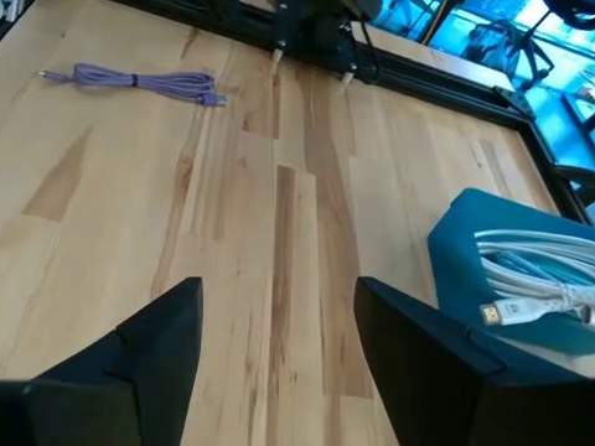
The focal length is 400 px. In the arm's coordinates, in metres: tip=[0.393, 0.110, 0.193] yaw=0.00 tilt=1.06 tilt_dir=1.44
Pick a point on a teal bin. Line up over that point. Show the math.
Teal bin: pixel (482, 211)
Where the gripper would land: (191, 439)
Error right in the picture ≈ 0.255 m
Error up in the picture ≈ 0.199 m
Picture right, in the arm's axes = (cos(yaw), sin(yaw)) = (cos(0.00), sin(0.00)) = (1.000, 0.000)
Picture up, in the arm's axes = (-sin(yaw), cos(yaw)) = (0.000, 1.000)
Move = error right * picture right + error up * picture up = 0.255 * (1.000, 0.000) + 0.199 * (0.000, 1.000) = (0.255, 0.199) m
New position = tip + move = (0.393, 0.110) + (0.255, 0.199) = (0.648, 0.309) m
Length of the move = sqrt(0.255^2 + 0.199^2) = 0.323 m
Lined up to begin with (within 0.02 m)? 0.323 >= 0.02, so no
